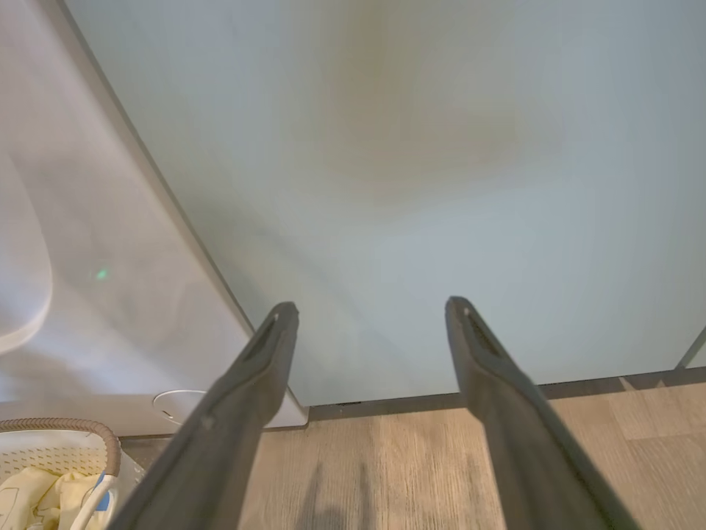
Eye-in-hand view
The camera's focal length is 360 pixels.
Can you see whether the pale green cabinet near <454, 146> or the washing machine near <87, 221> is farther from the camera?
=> the washing machine
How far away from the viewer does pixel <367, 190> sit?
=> about 222 mm
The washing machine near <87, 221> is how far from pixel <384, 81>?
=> about 214 mm
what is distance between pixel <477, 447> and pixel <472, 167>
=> about 364 mm
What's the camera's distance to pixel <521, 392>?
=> about 73 mm
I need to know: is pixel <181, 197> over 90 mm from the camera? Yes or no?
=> yes
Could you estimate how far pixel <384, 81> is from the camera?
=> about 180 mm
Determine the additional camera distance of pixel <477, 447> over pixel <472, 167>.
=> about 217 mm
